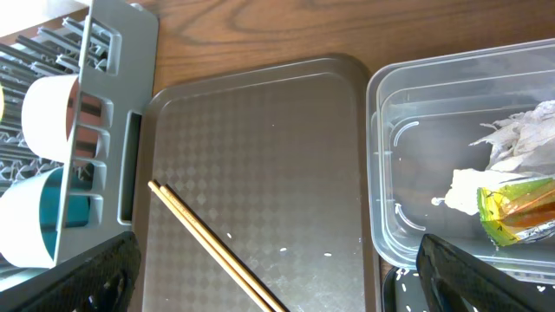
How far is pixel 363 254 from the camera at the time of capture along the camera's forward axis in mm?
267

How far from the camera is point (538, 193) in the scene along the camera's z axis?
205 millimetres

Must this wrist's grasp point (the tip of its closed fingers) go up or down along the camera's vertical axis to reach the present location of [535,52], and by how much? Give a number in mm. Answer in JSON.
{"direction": "up", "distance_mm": 95}

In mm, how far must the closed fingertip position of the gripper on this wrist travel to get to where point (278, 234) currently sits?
214

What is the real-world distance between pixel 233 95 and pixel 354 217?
20.4 centimetres

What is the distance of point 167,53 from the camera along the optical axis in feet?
1.35

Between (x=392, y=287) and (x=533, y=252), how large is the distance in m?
0.11

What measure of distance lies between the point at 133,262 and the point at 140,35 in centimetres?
39.6

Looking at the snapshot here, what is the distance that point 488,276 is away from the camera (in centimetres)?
6.5

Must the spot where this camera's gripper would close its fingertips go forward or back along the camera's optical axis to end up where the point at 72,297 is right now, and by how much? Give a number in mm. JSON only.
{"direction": "back", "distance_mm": 29}

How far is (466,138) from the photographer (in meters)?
0.25

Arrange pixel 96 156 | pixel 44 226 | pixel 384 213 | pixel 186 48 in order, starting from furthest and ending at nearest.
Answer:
1. pixel 186 48
2. pixel 96 156
3. pixel 44 226
4. pixel 384 213

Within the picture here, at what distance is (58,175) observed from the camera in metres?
0.31

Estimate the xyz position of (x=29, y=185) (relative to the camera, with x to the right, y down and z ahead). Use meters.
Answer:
(-0.263, 0.033, 0.298)

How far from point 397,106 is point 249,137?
0.541 feet

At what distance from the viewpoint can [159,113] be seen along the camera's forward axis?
0.39m

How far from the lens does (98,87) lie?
0.34 meters

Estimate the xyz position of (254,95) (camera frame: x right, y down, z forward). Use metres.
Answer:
(-0.025, -0.072, 0.343)

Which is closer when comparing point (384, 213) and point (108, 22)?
point (384, 213)

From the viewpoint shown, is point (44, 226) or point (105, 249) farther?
point (44, 226)

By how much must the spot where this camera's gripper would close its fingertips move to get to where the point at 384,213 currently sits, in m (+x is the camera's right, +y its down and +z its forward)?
(0.071, 0.003, 0.088)

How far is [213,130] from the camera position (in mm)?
357

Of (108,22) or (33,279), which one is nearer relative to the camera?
(33,279)

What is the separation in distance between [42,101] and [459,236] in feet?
1.44

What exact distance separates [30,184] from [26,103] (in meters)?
0.09

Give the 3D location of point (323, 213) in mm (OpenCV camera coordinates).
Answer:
(50, 60, 288)

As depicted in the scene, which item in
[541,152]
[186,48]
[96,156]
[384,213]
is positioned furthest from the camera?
[186,48]
